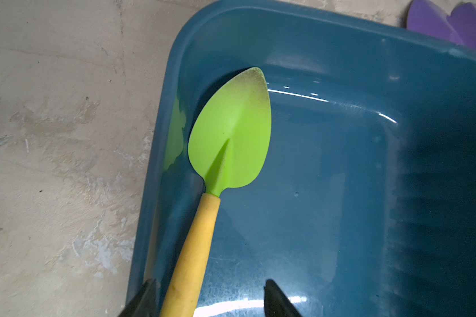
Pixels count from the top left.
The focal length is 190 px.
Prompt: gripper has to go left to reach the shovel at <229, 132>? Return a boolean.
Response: false

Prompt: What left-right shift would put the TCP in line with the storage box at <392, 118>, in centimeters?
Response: right: 18 cm

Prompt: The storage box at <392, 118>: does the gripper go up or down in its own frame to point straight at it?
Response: up

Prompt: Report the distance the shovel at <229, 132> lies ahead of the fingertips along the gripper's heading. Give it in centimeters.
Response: 10 cm

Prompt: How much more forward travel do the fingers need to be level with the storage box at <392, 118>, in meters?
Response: 0.13 m

